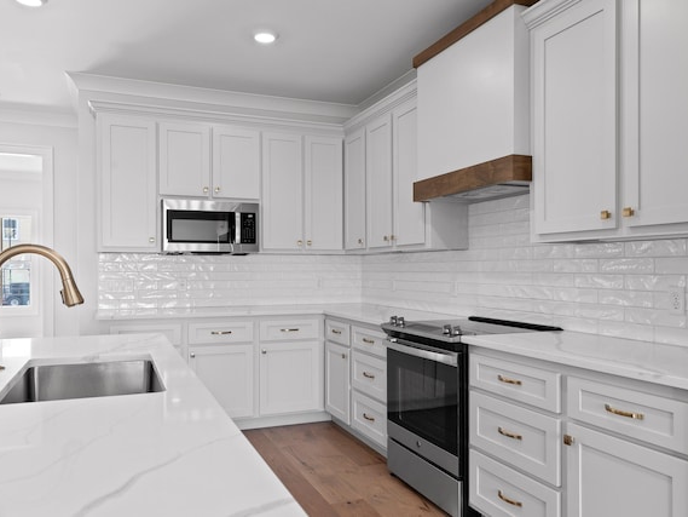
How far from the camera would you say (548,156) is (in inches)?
101

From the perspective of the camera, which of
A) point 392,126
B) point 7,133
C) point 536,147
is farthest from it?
point 7,133

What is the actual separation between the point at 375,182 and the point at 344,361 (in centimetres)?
133

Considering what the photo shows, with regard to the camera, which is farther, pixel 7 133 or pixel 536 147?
pixel 7 133

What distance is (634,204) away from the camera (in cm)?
216

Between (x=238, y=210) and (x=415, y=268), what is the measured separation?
1.44m

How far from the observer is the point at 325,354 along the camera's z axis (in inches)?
175

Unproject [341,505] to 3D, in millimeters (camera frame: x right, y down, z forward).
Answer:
(-13, 1280, 2993)

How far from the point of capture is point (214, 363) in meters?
4.16

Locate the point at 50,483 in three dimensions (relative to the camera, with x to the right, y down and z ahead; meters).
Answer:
(-0.44, 0.34, 0.85)

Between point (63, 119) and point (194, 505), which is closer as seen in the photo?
point (194, 505)

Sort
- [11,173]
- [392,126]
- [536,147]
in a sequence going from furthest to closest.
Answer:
[11,173] > [392,126] > [536,147]

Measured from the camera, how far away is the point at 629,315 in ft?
8.35

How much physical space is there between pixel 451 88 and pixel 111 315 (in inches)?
107

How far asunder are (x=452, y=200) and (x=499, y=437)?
155 cm

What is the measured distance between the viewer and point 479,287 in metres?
3.60

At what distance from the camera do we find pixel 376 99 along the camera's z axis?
475 centimetres

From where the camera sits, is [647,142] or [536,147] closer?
[647,142]

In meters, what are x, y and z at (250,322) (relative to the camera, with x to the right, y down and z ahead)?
(-0.69, 0.48, 4.27)

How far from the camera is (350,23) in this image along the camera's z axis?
11.0 ft

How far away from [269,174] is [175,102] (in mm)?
908

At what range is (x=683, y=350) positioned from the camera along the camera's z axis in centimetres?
222

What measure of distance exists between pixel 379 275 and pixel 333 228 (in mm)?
563
